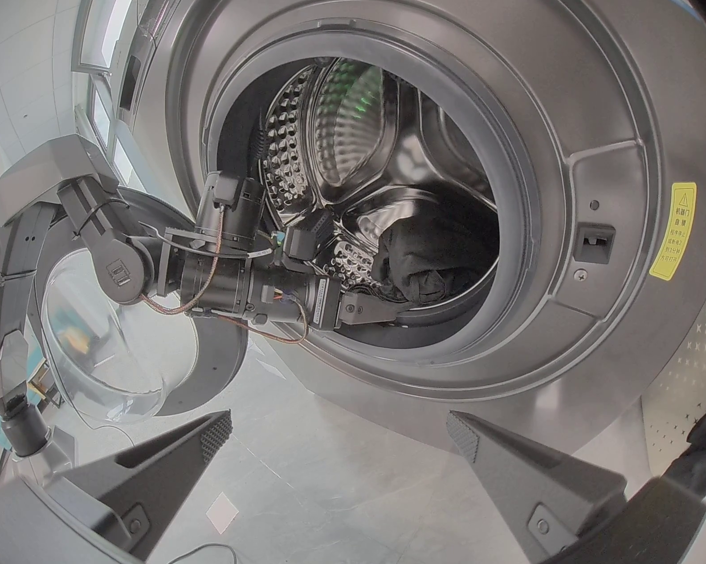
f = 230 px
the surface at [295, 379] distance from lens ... 67.0 centimeters.
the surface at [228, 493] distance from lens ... 39.9 centimeters.
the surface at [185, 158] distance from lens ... 22.0 centimeters.
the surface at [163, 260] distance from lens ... 15.2 centimeters.
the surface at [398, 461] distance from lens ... 40.4 centimeters.
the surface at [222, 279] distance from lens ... 17.7 centimeters.
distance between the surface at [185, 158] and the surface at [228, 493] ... 72.8 centimeters.
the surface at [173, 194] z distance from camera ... 28.5 centimeters.
